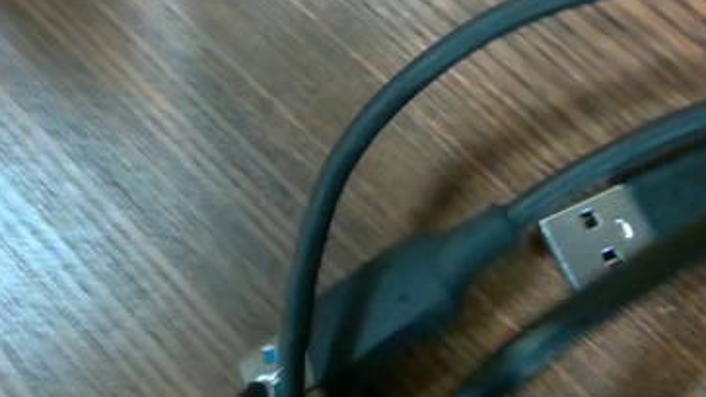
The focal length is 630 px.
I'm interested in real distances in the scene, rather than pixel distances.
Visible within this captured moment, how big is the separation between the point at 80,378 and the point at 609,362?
9.1cm

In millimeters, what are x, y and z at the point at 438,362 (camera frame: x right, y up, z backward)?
(14, -26, -103)

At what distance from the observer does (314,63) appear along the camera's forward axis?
108mm

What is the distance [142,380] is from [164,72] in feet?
0.184

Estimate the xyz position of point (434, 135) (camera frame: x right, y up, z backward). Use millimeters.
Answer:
(13, 10, -103)

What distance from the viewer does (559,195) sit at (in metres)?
0.095

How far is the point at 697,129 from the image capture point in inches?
3.60

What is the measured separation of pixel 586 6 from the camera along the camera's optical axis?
99mm

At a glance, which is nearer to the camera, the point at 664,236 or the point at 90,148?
the point at 664,236

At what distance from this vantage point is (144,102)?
11.4 cm

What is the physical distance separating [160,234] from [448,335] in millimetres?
53

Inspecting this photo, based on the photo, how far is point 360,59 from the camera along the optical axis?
0.106 metres

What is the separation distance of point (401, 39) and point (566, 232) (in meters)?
0.040

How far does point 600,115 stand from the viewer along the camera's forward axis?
0.324 feet

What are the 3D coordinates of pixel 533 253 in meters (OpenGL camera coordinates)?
(0.028, -0.009, -0.100)

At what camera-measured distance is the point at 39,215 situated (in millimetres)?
117

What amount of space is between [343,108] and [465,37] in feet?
0.075

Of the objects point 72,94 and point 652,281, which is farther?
point 72,94

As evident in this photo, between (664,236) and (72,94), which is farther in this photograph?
(72,94)

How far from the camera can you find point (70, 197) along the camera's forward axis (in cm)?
11.6

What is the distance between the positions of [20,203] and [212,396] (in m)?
0.053
